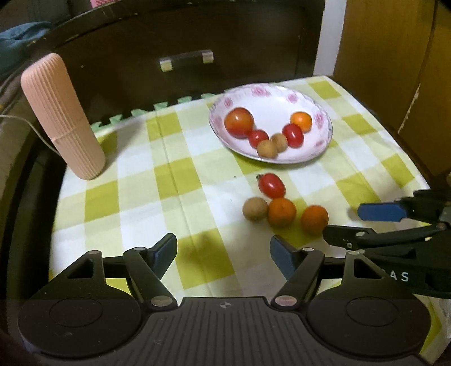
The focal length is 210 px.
The orange near <281, 209> — how wide is it in reality? Measure in inches. Leave out the unit. Answer: 1.3
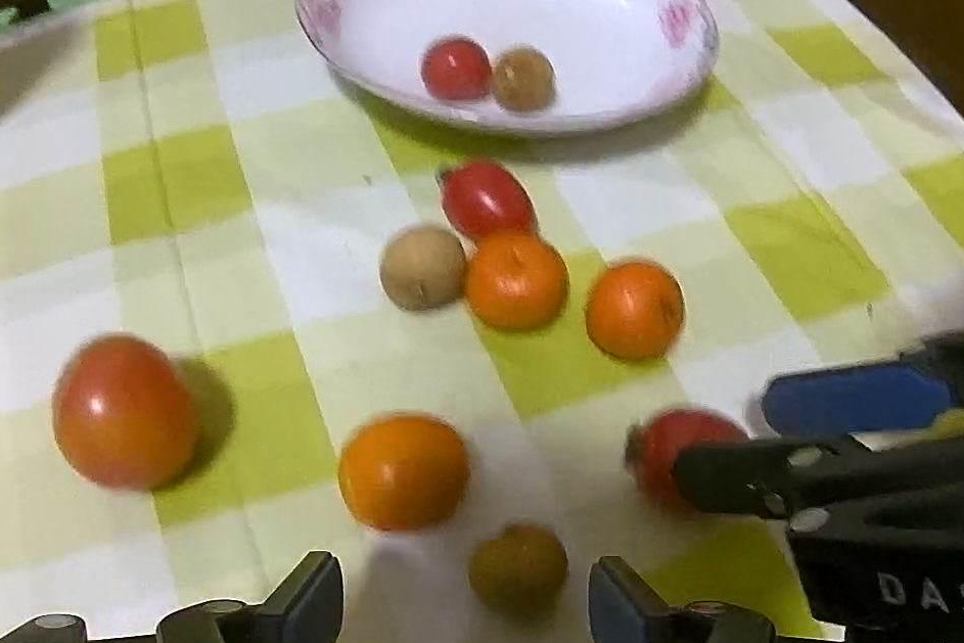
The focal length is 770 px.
The brown round fruit near <423, 261> — how wide is it in reality? Measure in inches. Leave out the unit. Answer: 1.1
